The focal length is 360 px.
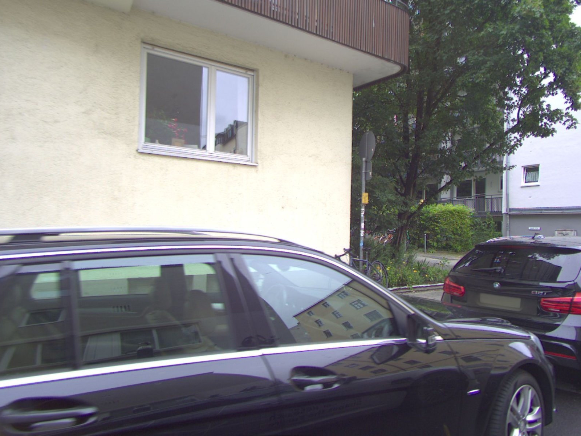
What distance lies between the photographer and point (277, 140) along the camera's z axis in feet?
20.0

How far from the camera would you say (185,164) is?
529 cm

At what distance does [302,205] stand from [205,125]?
2.12m

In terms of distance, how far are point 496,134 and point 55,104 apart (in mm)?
8900

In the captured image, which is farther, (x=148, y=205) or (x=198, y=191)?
(x=198, y=191)

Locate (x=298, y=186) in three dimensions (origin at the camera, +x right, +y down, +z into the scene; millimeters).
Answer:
(145, -541, 6376)

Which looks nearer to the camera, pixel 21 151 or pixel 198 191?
pixel 21 151

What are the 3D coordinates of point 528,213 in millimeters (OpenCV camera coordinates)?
(12365, -251, 19039)

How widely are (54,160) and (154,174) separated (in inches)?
47.9

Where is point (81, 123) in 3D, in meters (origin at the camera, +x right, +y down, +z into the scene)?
(-2.72, -1.18, 4.56)

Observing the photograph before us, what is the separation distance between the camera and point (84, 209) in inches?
181

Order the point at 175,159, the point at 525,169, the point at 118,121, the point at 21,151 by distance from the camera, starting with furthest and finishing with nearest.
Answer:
the point at 525,169
the point at 175,159
the point at 118,121
the point at 21,151

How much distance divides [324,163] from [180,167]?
269 cm

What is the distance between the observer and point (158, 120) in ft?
17.6

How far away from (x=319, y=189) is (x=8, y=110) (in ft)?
15.2

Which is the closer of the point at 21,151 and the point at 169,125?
the point at 21,151

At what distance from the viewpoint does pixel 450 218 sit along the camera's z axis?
1862 centimetres

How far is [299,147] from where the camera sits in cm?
636

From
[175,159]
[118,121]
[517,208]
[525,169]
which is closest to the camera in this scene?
[118,121]

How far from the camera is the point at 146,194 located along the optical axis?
5.01 m

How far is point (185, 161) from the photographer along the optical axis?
17.4ft

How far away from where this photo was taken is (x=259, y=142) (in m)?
5.93

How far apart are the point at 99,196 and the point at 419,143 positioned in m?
6.84
